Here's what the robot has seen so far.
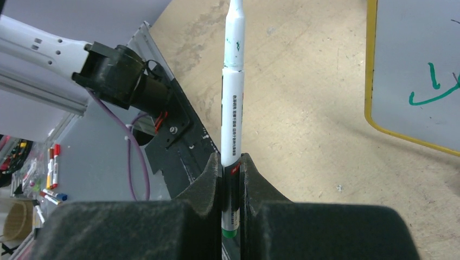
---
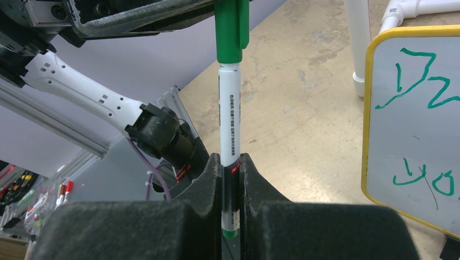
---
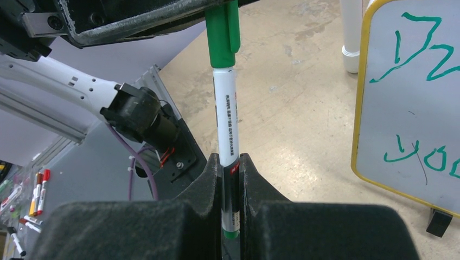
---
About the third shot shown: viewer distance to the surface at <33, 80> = 35.5 centimetres
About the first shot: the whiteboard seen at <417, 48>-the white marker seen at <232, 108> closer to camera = The white marker
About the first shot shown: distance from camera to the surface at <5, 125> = 79.2 centimetres
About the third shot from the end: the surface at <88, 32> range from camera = 57.4 centimetres
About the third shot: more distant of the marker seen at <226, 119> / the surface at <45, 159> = The surface at <45, 159>
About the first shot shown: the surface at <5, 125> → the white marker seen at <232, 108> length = 103.8 centimetres
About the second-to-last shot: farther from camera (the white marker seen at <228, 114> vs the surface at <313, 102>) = The surface at <313, 102>
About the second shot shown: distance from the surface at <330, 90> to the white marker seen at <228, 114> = 38.2 centimetres
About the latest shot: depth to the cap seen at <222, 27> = 9.1 centimetres
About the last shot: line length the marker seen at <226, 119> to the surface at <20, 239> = 77.2 centimetres
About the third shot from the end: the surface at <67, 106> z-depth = 63.8 centimetres
